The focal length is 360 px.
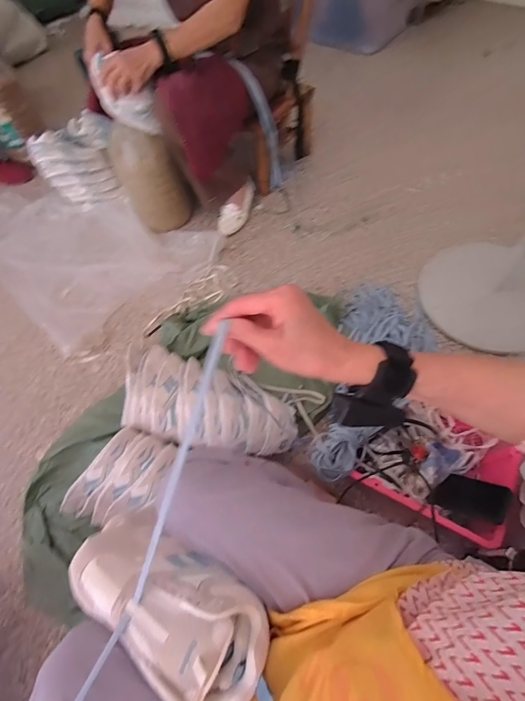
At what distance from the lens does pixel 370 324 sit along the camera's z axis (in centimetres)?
105.9

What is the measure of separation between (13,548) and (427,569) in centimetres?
94.1

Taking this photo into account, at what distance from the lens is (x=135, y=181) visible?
1.144 metres

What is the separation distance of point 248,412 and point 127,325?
0.571 metres

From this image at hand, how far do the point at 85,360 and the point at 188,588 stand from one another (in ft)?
2.782

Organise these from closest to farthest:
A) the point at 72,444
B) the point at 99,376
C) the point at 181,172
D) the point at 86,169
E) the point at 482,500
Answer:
1. the point at 482,500
2. the point at 72,444
3. the point at 99,376
4. the point at 181,172
5. the point at 86,169

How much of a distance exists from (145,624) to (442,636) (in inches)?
10.97

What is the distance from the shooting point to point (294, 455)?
0.914m

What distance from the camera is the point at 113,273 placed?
1.231 m

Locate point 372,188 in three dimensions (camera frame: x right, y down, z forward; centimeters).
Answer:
(43.7, -64.7, 141.6)

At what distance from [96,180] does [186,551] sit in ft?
4.565

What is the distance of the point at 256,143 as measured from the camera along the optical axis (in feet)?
3.958

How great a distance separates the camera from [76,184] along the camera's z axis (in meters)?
1.328

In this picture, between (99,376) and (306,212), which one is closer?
(99,376)

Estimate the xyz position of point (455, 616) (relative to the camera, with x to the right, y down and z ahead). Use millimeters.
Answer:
(140, 193, 258)

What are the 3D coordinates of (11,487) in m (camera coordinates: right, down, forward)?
(-0.645, 0.351, 0.911)

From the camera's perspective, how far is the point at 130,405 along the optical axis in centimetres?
85.6

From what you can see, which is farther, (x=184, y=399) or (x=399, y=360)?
(x=184, y=399)

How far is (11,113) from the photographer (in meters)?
1.422

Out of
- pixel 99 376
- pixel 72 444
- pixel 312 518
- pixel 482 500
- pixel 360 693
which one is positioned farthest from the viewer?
pixel 99 376

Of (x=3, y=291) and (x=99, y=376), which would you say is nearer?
(x=99, y=376)

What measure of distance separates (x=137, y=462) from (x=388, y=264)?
963mm

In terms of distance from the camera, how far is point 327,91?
182.9 centimetres
